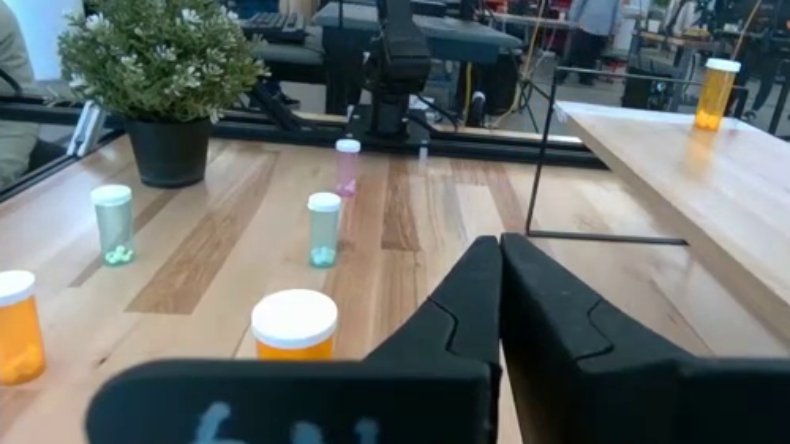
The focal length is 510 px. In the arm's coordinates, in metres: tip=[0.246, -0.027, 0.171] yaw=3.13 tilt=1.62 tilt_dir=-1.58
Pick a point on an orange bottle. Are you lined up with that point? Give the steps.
Orange bottle: pixel (718, 92)
Going straight down, the gripper lands: below the image
Gap right in the image ≈ 0.229 m
Gap up in the image ≈ 0.356 m
Image right, in the arm's axes = (cos(yaw), sin(yaw)) = (cos(3.13), sin(3.13)) = (-1.000, 0.012)
Image up, in the arm's axes = (-sin(yaw), cos(yaw)) = (-0.012, -1.000)
Move = gap right × image right + gap up × image up = 0.229 × (-1.000, 0.012) + 0.356 × (-0.012, -1.000) = (-0.233, -0.353) m
Goal = tip + move = (0.246, -0.027) + (-0.233, -0.353) = (0.013, -0.380) m
Distance to move = √((-0.233)² + (-0.353)²) = 0.423 m
Lined up (within 0.02 m)? 0.423 ≥ 0.02, so no
